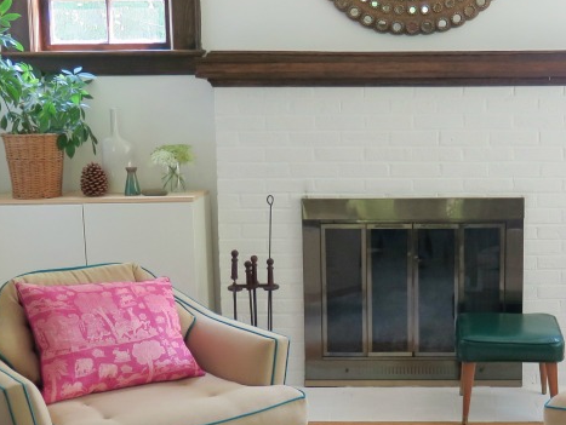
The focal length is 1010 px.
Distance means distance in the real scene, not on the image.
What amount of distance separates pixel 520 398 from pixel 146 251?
1779 millimetres

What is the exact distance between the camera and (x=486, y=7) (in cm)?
461

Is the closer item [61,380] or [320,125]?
[61,380]

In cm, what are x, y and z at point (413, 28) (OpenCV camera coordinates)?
(60, -84, 463)

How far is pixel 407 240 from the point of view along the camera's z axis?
4602mm

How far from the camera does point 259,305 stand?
185 inches

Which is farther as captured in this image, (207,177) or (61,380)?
(207,177)

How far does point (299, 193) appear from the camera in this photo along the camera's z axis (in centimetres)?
464

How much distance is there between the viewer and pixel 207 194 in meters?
4.88

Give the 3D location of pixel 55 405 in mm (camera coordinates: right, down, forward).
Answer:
(-664, 568, 3050)

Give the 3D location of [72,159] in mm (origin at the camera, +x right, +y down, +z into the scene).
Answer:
(-981, -245, 4951)

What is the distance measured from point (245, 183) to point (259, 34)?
70 centimetres

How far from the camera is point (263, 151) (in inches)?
182

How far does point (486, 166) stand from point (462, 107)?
29 cm

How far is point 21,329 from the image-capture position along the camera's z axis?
3.20 meters

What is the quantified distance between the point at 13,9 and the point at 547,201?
2.61 meters

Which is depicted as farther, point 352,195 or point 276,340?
point 352,195

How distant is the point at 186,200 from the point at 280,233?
46 cm

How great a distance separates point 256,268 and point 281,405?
159 centimetres

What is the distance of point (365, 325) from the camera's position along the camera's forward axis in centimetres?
466

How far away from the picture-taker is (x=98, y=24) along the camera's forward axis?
16.3ft
